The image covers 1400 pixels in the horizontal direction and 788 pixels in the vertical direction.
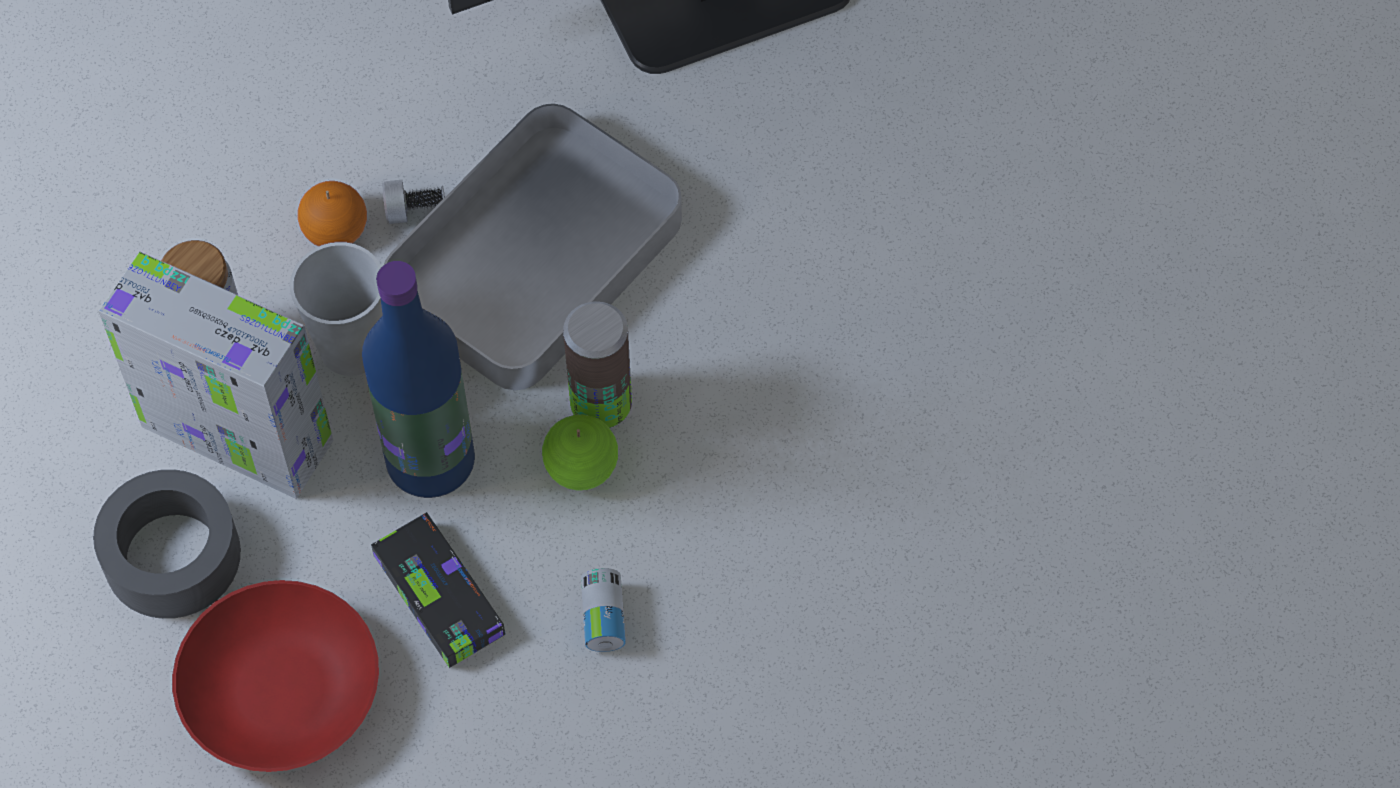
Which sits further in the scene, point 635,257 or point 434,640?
point 635,257

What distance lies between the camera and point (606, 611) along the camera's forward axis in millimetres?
2381

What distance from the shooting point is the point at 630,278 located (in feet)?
8.391

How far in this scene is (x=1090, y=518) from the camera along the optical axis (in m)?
2.455

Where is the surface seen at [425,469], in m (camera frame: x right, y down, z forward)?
(-0.227, 0.062, 2.420)

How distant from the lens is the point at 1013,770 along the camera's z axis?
2.350 meters

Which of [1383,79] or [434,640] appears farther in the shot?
[1383,79]

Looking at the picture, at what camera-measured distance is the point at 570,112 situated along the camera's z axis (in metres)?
2.607

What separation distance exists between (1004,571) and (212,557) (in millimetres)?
652

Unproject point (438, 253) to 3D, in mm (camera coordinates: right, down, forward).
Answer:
(-230, -124, 2577)

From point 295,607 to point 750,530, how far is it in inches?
15.04

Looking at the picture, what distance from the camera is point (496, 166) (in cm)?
260.9

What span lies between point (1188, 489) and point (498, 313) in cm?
61.1

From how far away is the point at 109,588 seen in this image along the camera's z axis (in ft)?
7.971

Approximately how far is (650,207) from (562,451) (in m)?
0.283

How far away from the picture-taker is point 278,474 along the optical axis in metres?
2.438

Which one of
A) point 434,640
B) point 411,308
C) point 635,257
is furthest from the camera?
point 635,257
